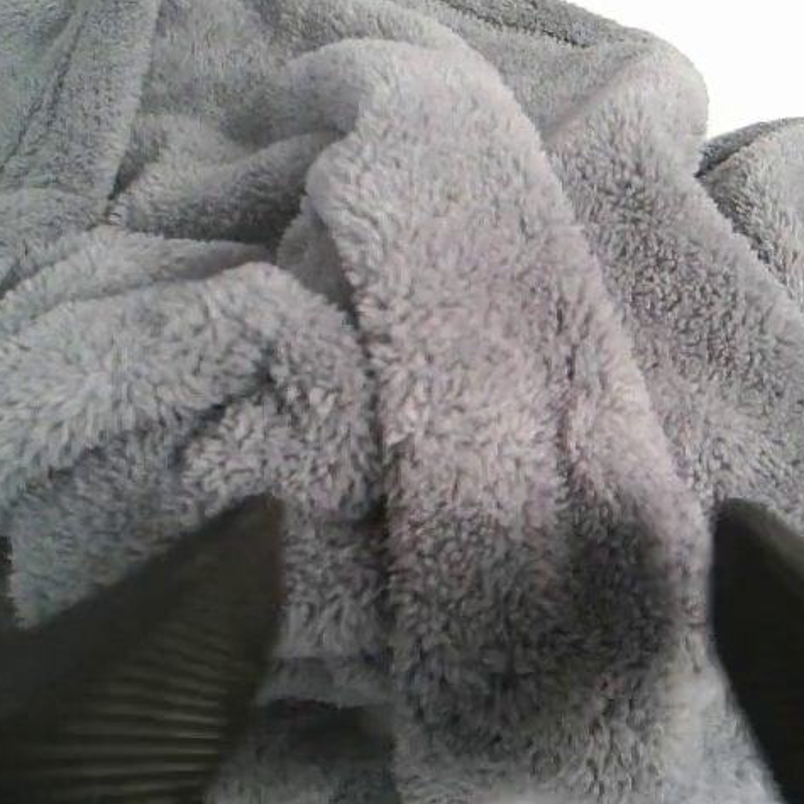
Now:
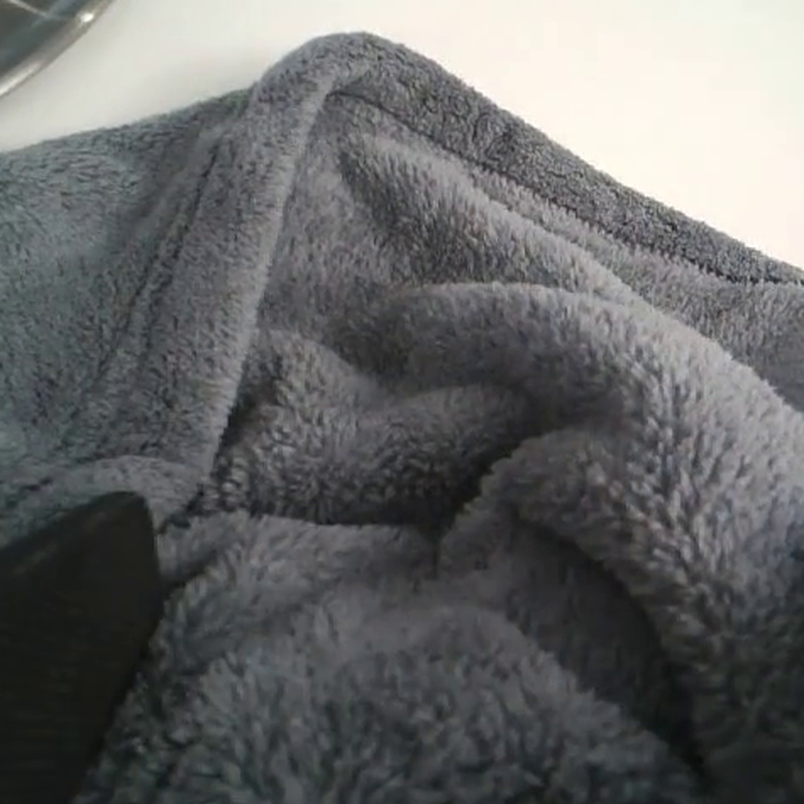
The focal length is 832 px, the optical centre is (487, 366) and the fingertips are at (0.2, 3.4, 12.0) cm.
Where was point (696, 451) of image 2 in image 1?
[387, 128]
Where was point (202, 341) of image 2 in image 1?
[90, 104]
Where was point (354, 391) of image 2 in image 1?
[223, 152]
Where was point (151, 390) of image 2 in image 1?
[54, 144]
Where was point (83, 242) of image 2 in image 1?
[13, 56]
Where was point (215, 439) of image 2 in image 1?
[105, 180]
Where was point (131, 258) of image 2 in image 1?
[47, 60]
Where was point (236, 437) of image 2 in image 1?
[124, 187]
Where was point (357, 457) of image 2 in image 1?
[209, 189]
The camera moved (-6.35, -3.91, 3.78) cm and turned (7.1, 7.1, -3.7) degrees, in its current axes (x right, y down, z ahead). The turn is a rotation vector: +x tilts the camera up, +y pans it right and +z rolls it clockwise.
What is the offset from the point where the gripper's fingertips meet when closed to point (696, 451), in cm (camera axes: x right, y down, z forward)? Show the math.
Same point in image 1: (387, 128)
Lens distortion: small
Without the rotation = (387, 128) rotated by (-7.1, -7.1, 3.7) degrees = (297, 223)
Shift in x = 297 − 696 = -399 px
Pixels from centre = 297 − 487 = -190 px
Depth = (focal length × move right − pixels from centre × move ahead) ÷ shift = (832 × (-6.35) − (-190) × 3.78) ÷ (-399) = (-5283.2 − (-718.2)) ÷ (-399) = -4565 ÷ (-399) = 11.4 cm
Right of the camera = (x − centre x) × depth ÷ focal length = (696 − 487) × 11.4 ÷ 832 = 2.9 cm
Down from the camera = (y − centre y) × depth ÷ focal length = (451 − 366) × 11.4 ÷ 832 = 1.2 cm
From the fingertips = (right, down, depth) − fingertips = (2.9, 1.2, 11.4) − (0.2, 3.4, 12.0) = (2.7, -2.2, -0.6) cm
If I closed now, would that point be between the fingertips? no
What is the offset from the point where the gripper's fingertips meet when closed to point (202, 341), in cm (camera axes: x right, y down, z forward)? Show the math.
Same point in image 1: (90, 104)
Lens distortion: small
Without the rotation = (90, 104) rotated by (-7.1, -7.1, 3.7) degrees = (-13, 171)
Shift in x = -13 − 202 = -215 px
Pixels from centre = -13 − 487 = -500 px
Depth = (focal length × move right − pixels from centre × move ahead) ÷ shift = (832 × (-6.35) − (-500) × 3.78) ÷ (-215) = (-5283.2 − (-1890)) ÷ (-215) = -3393.2 ÷ (-215) = 15.8 cm
Right of the camera = (x − centre x) × depth ÷ focal length = (202 − 487) × 15.8 ÷ 832 = -5.4 cm
Down from the camera = (y − centre y) × depth ÷ focal length = (341 − 366) × 15.8 ÷ 832 = -0.5 cm
From the fingertips = (right, down, depth) − fingertips = (-5.4, -0.5, 15.8) − (0.2, 3.4, 12.0) = (-5.6, -3.9, 3.8) cm
If I closed now, would that point be between the fingertips? no
